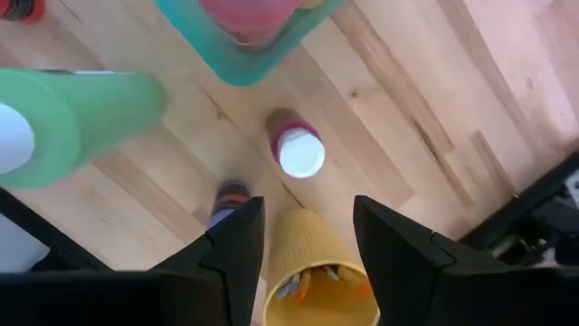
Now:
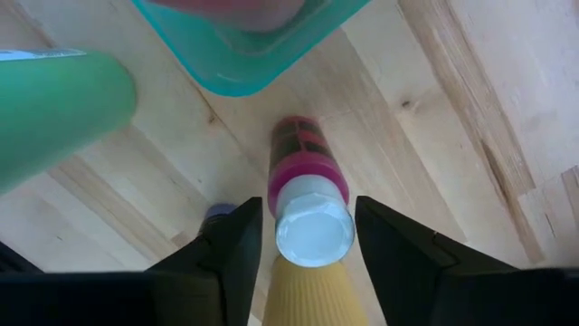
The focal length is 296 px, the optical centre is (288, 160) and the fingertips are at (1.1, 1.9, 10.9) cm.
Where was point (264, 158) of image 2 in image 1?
[260, 141]
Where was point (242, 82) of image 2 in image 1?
[245, 75]
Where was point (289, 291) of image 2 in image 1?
[287, 234]
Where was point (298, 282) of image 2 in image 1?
[293, 230]
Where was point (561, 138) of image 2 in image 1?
[464, 110]
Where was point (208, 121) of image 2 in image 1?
[217, 117]
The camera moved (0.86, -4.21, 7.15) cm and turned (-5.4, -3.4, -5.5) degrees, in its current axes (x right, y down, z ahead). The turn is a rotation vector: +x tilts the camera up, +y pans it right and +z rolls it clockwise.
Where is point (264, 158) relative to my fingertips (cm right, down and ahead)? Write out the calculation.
Match in image 1: (260, 141)
Lens distortion: small
Corrected for the turn = (260, 141) rotated by (5.4, 3.4, 5.5) degrees = (281, 111)
Disparity in y = 111 - 158 = -47 px
Pixels from centre = 111 - 160 = -49 px
Depth = (focal length · move down - pixels from centre · move ahead) / disparity = (296 · (-4.21) - (-49) · 7.15) / (-47) = (-1246.16 - (-350.35)) / (-47) = -895.81 / (-47) = 19.1 cm
Right of the camera = (x - centre x) · depth / focal length = (264 - 288) · 19.1 / 296 = -1.5 cm
Down from the camera = (y - centre y) · depth / focal length = (158 - 160) · 19.1 / 296 = -0.1 cm
Offset = (right, down, depth) - fingertips = (-1.5, -0.1, 19.1) - (1.1, 1.9, 10.9) = (-2.6, -2.0, 8.2) cm
Would the fingertips close on that exact spot? no
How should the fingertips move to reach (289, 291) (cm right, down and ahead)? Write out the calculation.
Match in image 1: (287, 234)
Lens distortion: small
Corrected for the turn = (287, 234) rotated by (5.4, 3.4, 5.5) degrees = (299, 205)
Disparity in y = 205 - 291 = -86 px
Pixels from centre = 205 - 160 = 45 px
Depth = (focal length · move down - pixels from centre · move ahead) / disparity = (296 · (-4.21) - 45 · 7.15) / (-86) = (-1246.16 - 321.75) / (-86) = -1567.91 / (-86) = 18.2 cm
Right of the camera = (x - centre x) · depth / focal length = (289 - 288) · 18.2 / 296 = 0.1 cm
Down from the camera = (y - centre y) · depth / focal length = (291 - 160) · 18.2 / 296 = 8.1 cm
Offset = (right, down, depth) - fingertips = (0.1, 8.1, 18.2) - (1.1, 1.9, 10.9) = (-1.0, 6.2, 7.3) cm
Would the fingertips close on that exact spot? no
